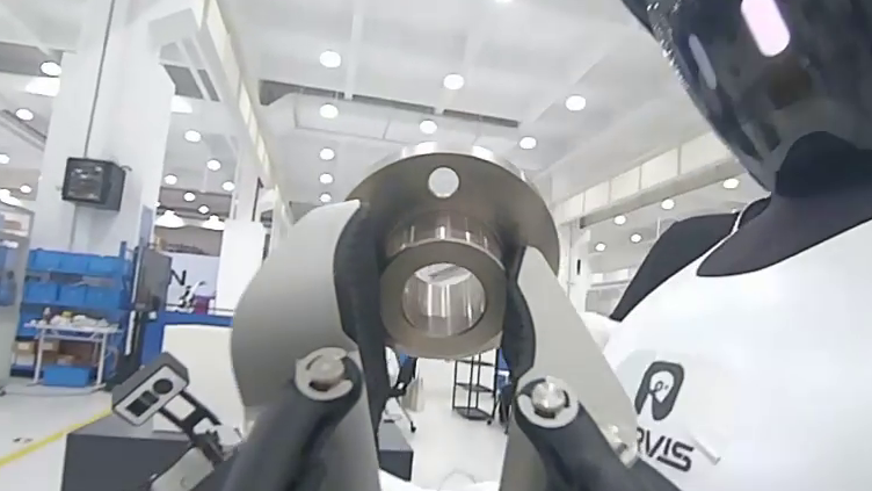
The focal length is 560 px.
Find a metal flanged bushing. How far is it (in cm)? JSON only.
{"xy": [448, 216], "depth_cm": 12.8}
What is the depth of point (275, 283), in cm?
10.3
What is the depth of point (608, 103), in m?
7.021
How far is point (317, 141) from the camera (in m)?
8.135
